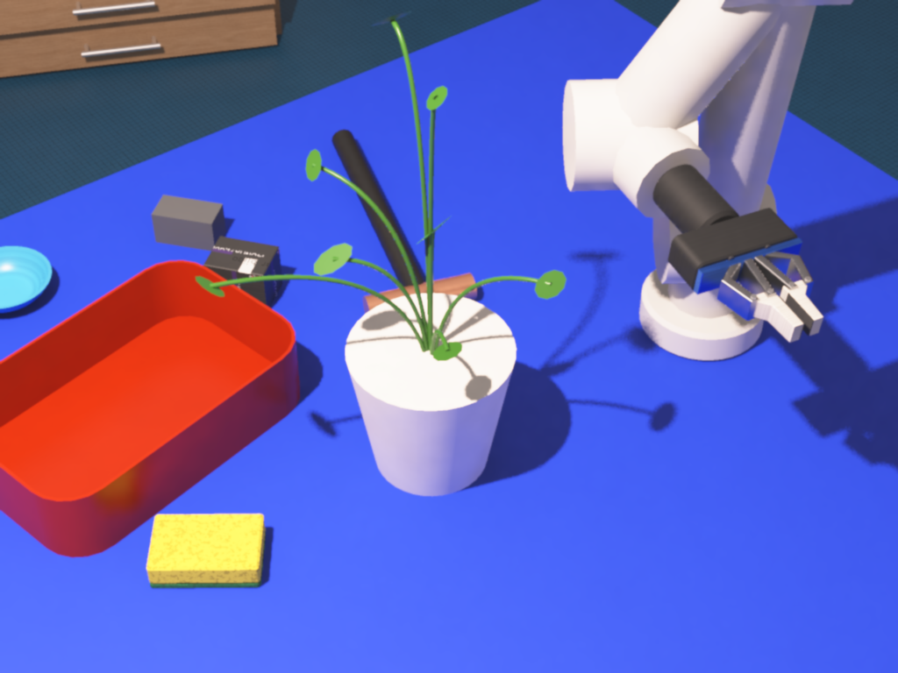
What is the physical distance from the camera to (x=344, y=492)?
4.510ft

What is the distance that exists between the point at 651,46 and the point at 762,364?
1.272 feet

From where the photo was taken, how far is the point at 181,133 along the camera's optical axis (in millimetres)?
2864

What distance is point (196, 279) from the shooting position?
120.5cm

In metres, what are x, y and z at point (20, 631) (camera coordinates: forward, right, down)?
(1.265, -0.347, 0.239)

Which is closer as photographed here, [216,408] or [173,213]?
[216,408]

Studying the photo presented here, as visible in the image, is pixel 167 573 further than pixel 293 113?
No

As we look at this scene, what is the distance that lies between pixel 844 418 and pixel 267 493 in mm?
533

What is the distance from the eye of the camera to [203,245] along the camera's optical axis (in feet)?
5.29

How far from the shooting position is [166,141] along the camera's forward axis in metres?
2.85

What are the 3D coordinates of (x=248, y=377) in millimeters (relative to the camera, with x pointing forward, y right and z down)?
(1476, -189, 38)

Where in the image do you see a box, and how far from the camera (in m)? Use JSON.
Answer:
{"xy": [247, 264], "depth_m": 1.523}

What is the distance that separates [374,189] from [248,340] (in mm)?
248

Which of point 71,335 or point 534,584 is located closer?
point 534,584

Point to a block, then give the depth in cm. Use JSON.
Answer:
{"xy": [188, 223], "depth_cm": 159.7}

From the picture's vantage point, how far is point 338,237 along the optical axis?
1633 mm

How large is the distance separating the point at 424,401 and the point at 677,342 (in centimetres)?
32.3

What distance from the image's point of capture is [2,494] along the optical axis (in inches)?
52.49

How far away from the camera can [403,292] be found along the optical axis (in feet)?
4.17
